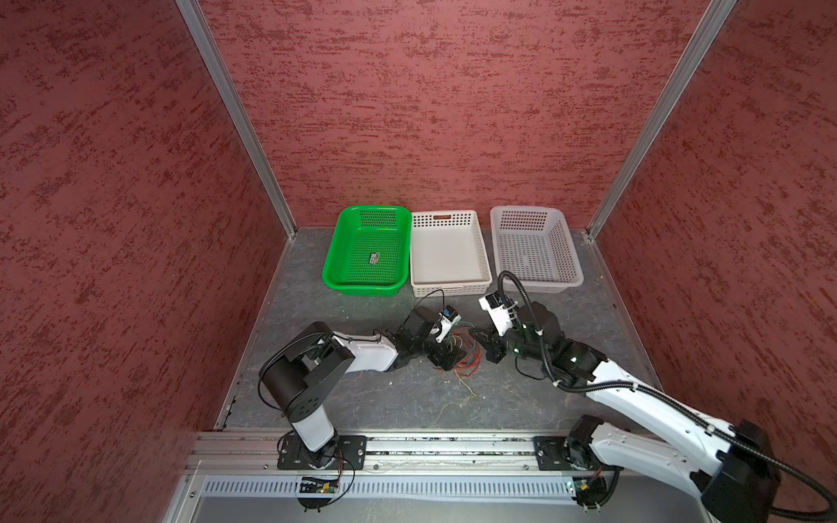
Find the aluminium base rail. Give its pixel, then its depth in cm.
(388, 454), 76.3 cm
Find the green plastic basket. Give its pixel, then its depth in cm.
(368, 254), 116.4 cm
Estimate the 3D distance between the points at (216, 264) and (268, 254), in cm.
29.3
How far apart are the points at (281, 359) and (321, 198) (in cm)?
80.6
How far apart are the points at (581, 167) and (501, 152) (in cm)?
29.0
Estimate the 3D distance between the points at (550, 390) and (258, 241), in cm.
100.9
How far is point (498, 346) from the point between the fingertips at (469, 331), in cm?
10.3
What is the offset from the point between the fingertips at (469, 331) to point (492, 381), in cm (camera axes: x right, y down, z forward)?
7.6, 16.3, 10.2
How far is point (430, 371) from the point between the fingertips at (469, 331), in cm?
20.8
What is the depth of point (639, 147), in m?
0.987
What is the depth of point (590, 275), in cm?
111.7
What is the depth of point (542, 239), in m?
1.215
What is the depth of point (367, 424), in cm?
79.5
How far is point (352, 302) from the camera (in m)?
1.030
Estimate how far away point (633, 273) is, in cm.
105.0
